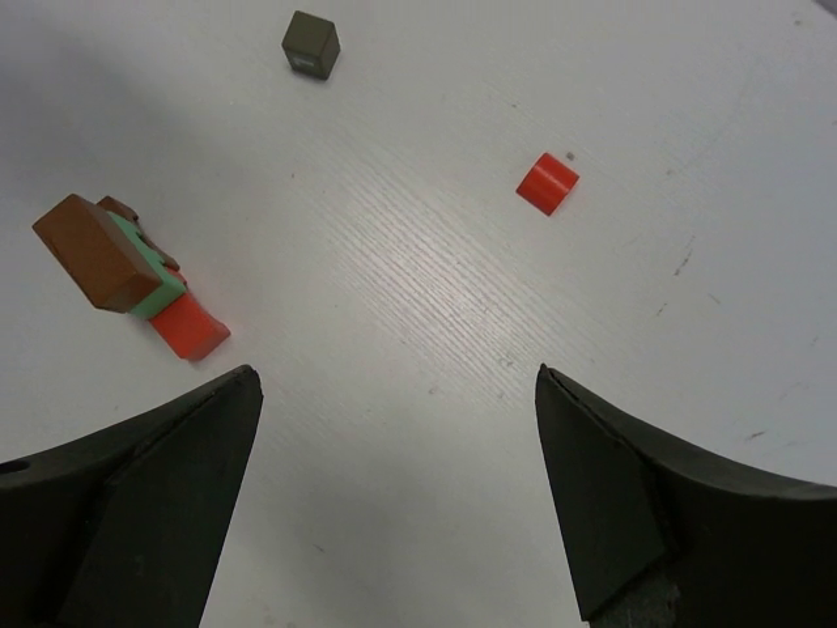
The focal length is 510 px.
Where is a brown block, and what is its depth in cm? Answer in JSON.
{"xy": [76, 229], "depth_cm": 27.6}
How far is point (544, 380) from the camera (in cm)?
14.1
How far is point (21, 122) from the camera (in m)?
0.376
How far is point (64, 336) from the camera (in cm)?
35.8
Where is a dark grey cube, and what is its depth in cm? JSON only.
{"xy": [311, 45], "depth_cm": 35.2}
